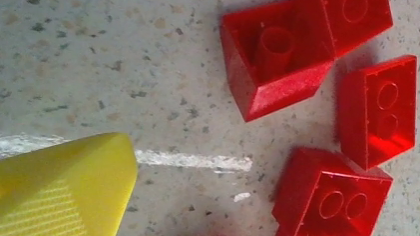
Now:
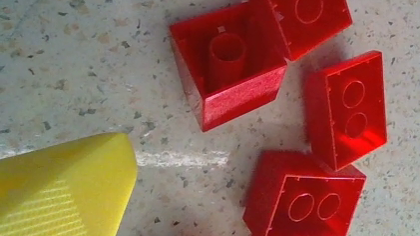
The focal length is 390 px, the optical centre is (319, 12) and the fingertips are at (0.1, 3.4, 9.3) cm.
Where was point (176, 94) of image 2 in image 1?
[220, 83]
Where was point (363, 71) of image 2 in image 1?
[398, 74]
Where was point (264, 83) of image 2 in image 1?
[310, 77]
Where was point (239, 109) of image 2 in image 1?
[282, 102]
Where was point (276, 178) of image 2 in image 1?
[309, 174]
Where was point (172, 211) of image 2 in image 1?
[206, 200]
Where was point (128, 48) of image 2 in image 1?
[181, 35]
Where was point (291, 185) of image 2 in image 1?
[324, 181]
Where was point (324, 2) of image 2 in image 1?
[369, 3]
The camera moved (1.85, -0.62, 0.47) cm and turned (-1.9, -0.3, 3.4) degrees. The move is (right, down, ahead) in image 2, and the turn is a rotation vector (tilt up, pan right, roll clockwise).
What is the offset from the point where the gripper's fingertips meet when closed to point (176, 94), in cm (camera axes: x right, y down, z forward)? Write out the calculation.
Match in image 1: (220, 83)
Lens distortion: small
With the camera's turn undone = (220, 83) rotated by (1.9, 0.3, -3.4) degrees = (227, 75)
Shift in x = 227 - 176 = 51 px
Pixels from centre = 227 - 319 = -92 px
Depth = (focal length × move right - pixels from centre × move ahead) / shift = (390 × 1.85 - (-92) × 0.47) / 51 = (721.5 - (-43.24)) / 51 = 764.74 / 51 = 15.0 cm
Right of the camera = (x - centre x) × depth / focal length = (176 - 319) × 15.0 / 390 = -5.5 cm
Down from the camera = (y - centre y) × depth / focal length = (94 - 12) × 15.0 / 390 = 3.2 cm
Offset = (right, down, depth) - fingertips = (-5.5, 3.2, 15.0) - (0.1, 3.4, 9.3) = (-5.6, -0.2, 5.7) cm
Between the fingers? no
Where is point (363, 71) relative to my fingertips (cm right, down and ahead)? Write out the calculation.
Match in image 1: (398, 74)
Lens distortion: small
With the camera's turn undone = (398, 74) rotated by (1.9, 0.3, -3.4) degrees = (403, 56)
Shift in x = 403 - 363 = 40 px
Pixels from centre = 403 - 319 = 84 px
Depth = (focal length × move right - pixels from centre × move ahead) / shift = (390 × 1.85 - 84 × 0.47) / 40 = (721.5 - 39.48) / 40 = 682.02 / 40 = 17.1 cm
Right of the camera = (x - centre x) × depth / focal length = (363 - 319) × 17.1 / 390 = 1.9 cm
Down from the camera = (y - centre y) × depth / focal length = (71 - 12) × 17.1 / 390 = 2.6 cm
Offset = (right, down, depth) - fingertips = (1.9, 2.6, 17.1) - (0.1, 3.4, 9.3) = (1.8, -0.8, 7.8) cm
Between the fingers? no
